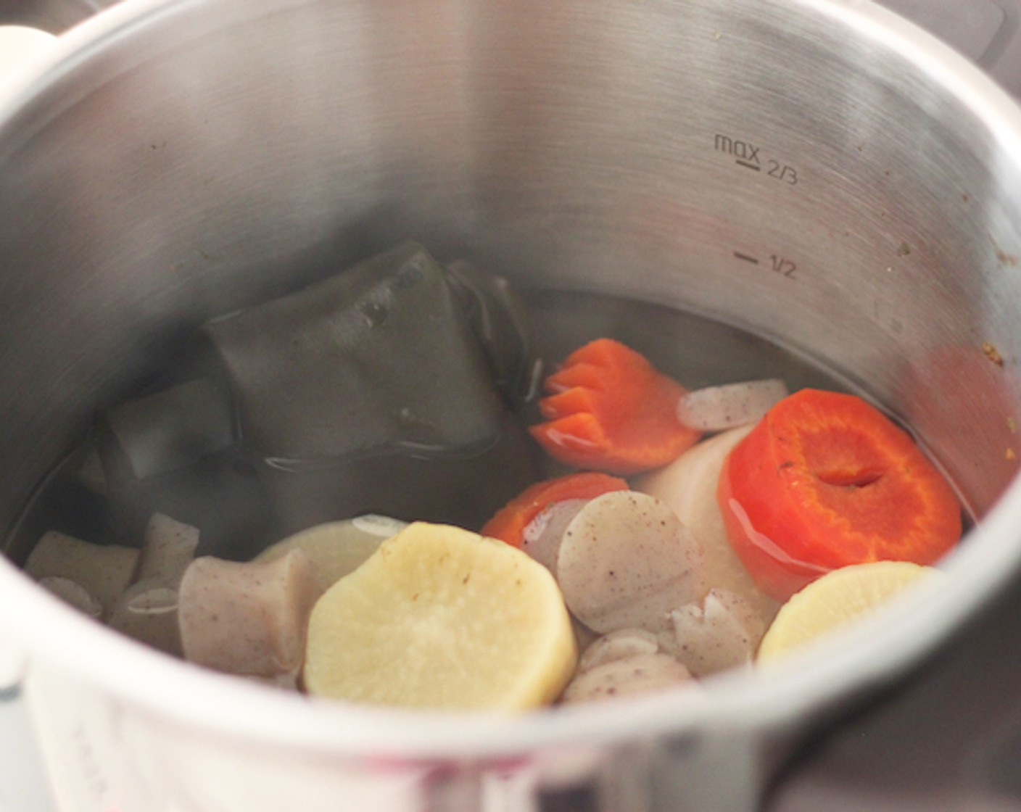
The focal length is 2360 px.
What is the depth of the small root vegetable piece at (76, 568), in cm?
52.7
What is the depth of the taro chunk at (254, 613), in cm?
49.1
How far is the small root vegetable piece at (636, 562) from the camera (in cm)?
49.8
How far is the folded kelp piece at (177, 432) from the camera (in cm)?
54.5
